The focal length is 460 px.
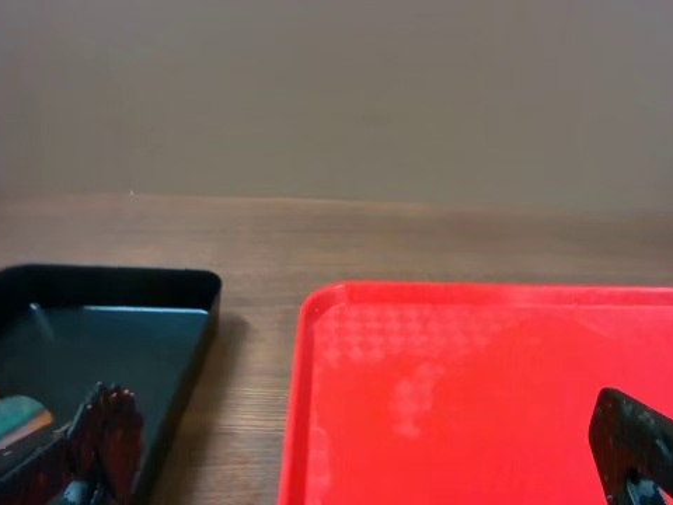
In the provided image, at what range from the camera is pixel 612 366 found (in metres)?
0.343

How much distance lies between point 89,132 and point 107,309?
282 millimetres

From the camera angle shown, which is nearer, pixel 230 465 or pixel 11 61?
pixel 230 465

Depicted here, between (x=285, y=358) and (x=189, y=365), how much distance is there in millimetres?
74

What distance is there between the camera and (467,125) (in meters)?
0.559

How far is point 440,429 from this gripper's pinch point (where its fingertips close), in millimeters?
223

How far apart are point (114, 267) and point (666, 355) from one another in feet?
1.500

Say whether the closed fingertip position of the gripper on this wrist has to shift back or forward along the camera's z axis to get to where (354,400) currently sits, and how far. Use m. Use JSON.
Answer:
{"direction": "forward", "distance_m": 0.218}

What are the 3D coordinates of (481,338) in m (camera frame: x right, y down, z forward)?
(0.120, 0.071, 0.369)

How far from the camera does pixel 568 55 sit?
1.695 feet

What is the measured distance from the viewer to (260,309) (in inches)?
15.90

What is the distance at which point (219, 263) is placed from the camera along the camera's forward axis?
468mm

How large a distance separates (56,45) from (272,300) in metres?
0.384

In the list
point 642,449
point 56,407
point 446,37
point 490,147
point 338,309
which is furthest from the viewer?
point 490,147

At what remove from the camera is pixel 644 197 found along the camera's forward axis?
613 millimetres

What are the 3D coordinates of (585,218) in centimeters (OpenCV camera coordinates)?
(33.3, -4.6, 58.6)

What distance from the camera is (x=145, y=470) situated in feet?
0.795

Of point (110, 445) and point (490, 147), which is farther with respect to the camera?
point (490, 147)

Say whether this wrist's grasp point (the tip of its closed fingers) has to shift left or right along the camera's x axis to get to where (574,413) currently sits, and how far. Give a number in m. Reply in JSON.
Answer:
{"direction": "right", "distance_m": 0.160}

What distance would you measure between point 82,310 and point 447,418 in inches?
12.09

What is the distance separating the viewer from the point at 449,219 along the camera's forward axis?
0.569m

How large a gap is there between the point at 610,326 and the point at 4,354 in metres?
0.487

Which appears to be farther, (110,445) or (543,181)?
(543,181)

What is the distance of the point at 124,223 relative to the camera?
53.8 centimetres

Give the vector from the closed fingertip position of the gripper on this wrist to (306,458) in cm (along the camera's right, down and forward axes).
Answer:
(-2.3, 9.0, 17.9)

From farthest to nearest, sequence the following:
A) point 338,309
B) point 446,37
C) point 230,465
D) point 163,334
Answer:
point 446,37, point 338,309, point 163,334, point 230,465

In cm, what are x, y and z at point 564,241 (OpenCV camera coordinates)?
(27.2, -1.3, 52.5)
